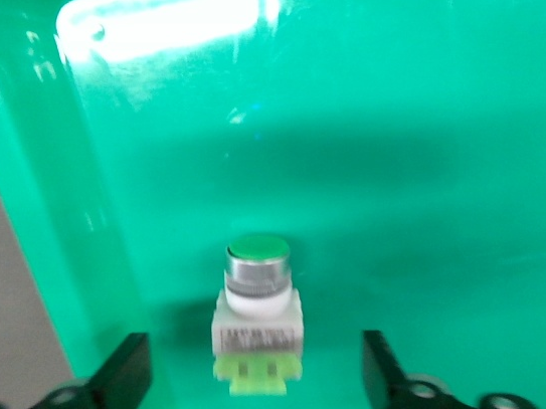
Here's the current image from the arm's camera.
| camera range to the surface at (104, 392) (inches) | 4.6 |
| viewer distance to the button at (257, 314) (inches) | 6.1 |
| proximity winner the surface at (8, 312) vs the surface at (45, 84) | surface at (45, 84) |
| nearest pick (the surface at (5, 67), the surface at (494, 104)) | surface at (5, 67) |
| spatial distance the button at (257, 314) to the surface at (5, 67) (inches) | 5.0 |
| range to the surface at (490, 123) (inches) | 6.4 |
